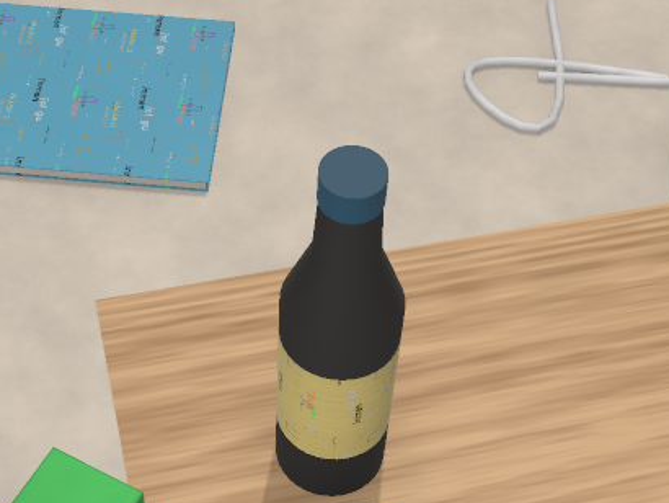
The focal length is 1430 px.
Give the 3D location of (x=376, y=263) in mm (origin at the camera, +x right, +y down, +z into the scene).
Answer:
(19, 5, 641)

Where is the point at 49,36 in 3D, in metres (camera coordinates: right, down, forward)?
(-0.192, -0.145, 0.963)

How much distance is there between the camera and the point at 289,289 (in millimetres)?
666

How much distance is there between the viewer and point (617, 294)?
2.827 ft

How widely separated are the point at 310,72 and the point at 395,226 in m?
0.142

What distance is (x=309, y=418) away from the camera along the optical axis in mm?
712

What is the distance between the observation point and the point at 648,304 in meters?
0.858

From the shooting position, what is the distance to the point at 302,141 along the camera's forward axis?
0.928 m

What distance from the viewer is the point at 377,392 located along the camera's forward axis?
27.59 inches

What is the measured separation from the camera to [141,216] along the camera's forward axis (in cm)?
88.3

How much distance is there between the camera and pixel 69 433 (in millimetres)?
787
